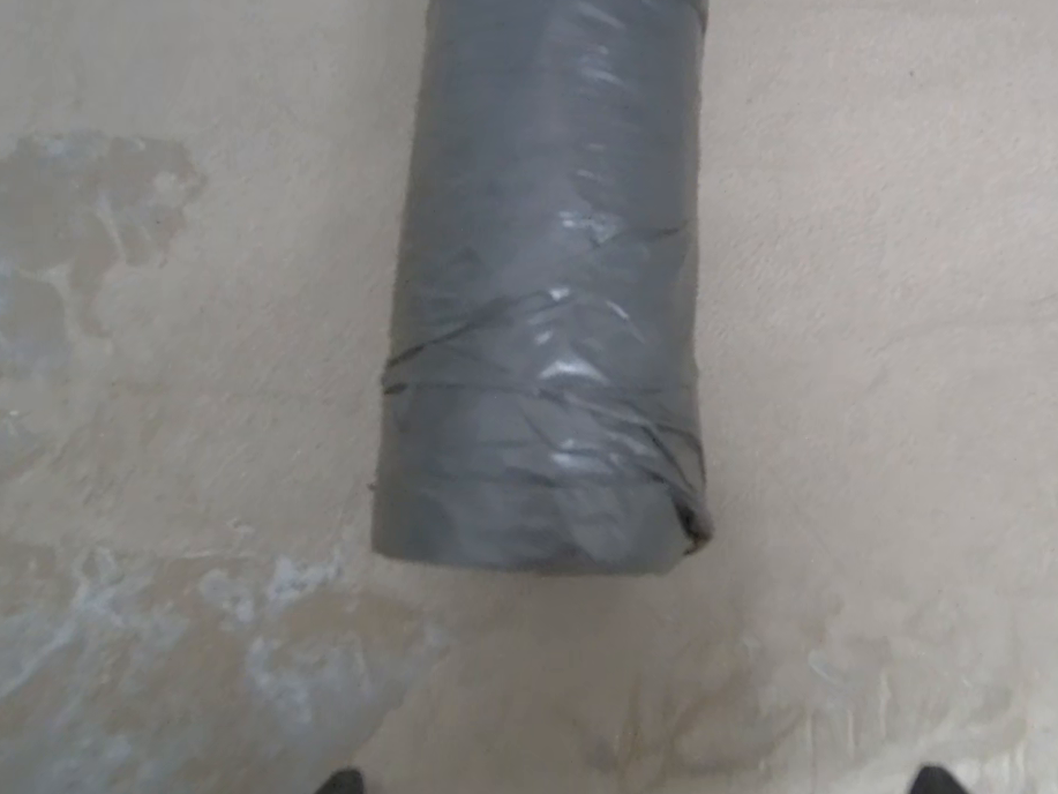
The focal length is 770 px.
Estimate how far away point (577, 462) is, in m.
0.094
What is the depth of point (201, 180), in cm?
13.1
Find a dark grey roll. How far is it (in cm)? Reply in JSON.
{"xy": [537, 427], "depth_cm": 9.4}
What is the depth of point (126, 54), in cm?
13.3
